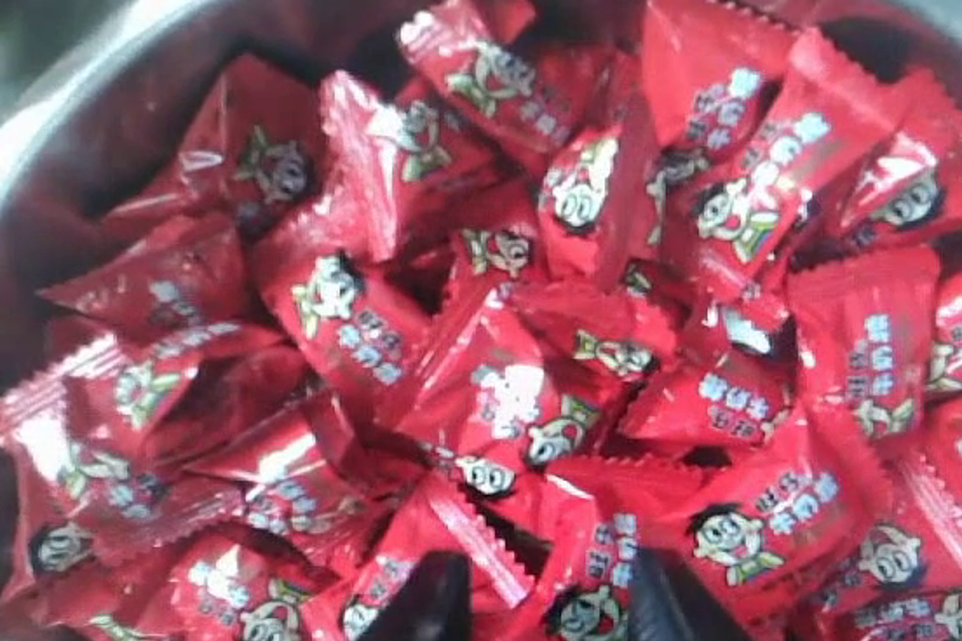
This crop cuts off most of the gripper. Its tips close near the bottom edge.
Measured at the fingertips, my distance to the red candies @ (x=523, y=401) is 1.5 inches.
